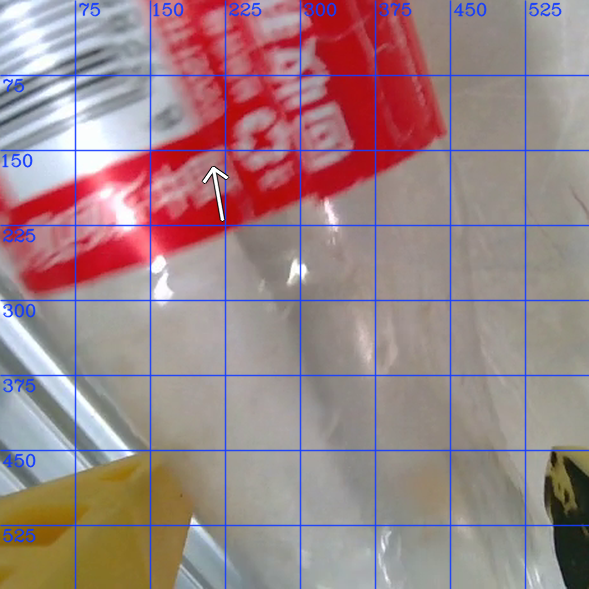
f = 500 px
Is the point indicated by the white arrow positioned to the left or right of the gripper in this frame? left
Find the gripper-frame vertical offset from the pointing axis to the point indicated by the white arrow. 2.3 in up
